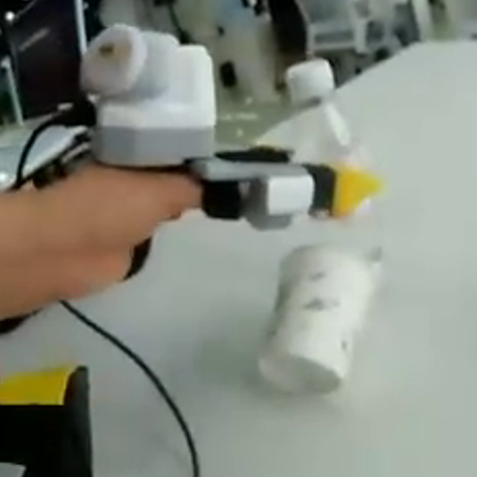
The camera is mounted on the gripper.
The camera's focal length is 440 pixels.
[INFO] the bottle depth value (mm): 313
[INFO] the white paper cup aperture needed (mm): 57
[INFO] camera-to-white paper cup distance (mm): 256
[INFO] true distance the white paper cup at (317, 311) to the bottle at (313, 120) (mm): 135
